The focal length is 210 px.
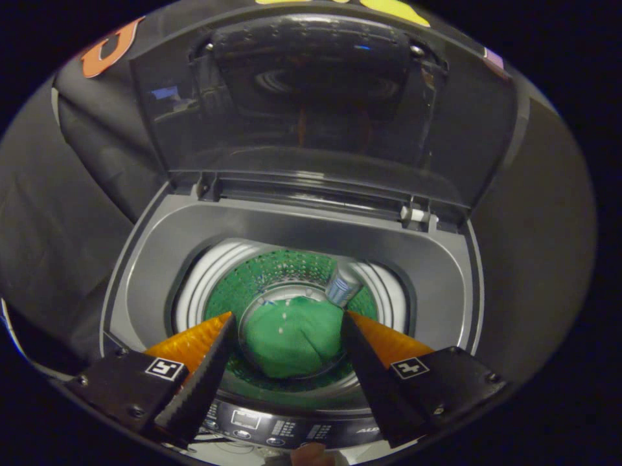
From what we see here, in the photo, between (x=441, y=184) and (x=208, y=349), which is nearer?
(x=208, y=349)

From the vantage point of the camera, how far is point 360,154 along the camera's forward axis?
0.192 m

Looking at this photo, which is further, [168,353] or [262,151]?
[262,151]

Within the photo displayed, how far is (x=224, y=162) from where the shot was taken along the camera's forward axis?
213 mm

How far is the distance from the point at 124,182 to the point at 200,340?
889mm

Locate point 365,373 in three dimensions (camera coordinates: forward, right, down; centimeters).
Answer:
(8.7, 3.3, 8.8)

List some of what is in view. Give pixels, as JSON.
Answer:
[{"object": "washing machine drum", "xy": [285, 274]}]

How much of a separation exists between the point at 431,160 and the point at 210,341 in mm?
258

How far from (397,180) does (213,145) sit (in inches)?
8.17

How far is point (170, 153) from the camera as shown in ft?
0.658

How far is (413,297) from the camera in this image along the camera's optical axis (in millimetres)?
186

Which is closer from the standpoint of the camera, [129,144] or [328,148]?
[328,148]

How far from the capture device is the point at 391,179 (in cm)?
20.7

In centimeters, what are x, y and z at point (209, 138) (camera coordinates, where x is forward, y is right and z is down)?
(18.8, -10.9, -12.1)

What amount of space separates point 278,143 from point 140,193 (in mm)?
824

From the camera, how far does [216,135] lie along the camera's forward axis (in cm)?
18.5

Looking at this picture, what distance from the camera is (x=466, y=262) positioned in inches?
6.51

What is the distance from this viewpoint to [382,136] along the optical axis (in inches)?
6.78
